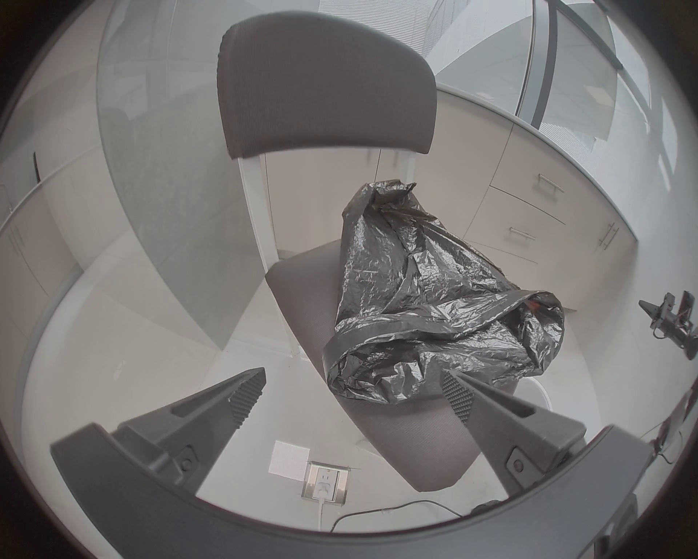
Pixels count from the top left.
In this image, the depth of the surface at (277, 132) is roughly 17.5 cm.
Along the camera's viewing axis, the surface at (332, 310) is 23.5 cm out.
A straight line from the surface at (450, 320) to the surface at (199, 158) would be 58.3 cm long.
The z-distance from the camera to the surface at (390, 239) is 28.4 cm.
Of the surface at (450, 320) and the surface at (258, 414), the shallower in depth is the surface at (450, 320).
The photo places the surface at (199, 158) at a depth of 31.6 cm.
